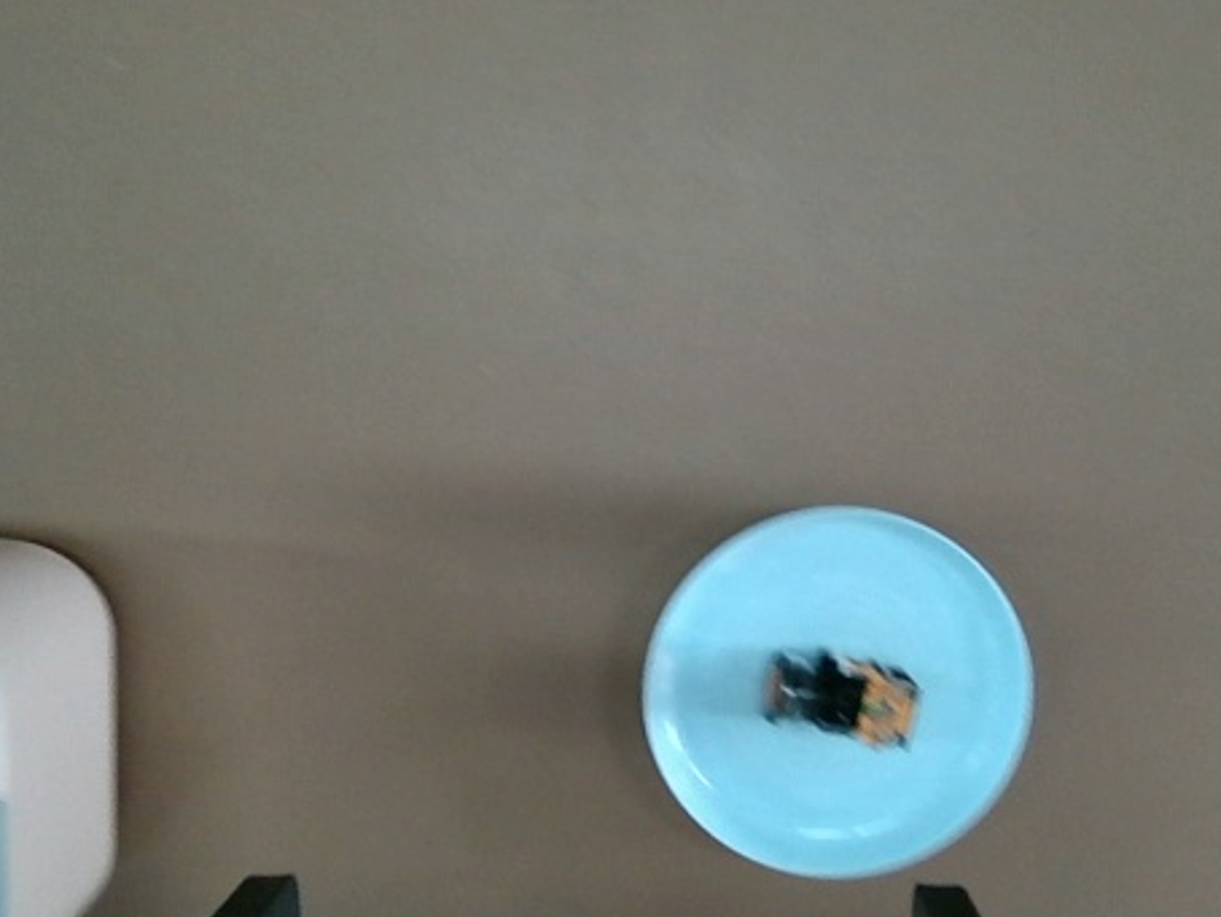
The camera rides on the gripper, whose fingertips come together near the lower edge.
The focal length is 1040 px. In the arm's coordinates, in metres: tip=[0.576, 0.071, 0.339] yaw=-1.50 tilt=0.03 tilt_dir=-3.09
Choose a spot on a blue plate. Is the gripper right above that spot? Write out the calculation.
Blue plate: at (859, 582)
Going straight down, the gripper lands at: (655, 550)
Gap right in the picture ≈ 0.098 m
Gap up in the picture ≈ -0.016 m
Picture right, in the arm's axes = (cos(yaw), sin(yaw)) = (cos(-1.50), sin(-1.50)) = (0.071, -0.997)
Picture up, in the arm's axes = (-sin(yaw), cos(yaw)) = (0.997, 0.071)
Move = gap right · picture right + gap up · picture up = 0.098 · (0.071, -0.997) + (-0.016) · (0.997, 0.071) = (-0.009, -0.099) m
Target = tip + move = (0.576, 0.071) + (-0.009, -0.099) = (0.567, -0.028) m
Length of the move = √((-0.009)² + (-0.099)²) = 0.099 m
Lined up (within 0.02 m)? 0.099 ≥ 0.02, so no
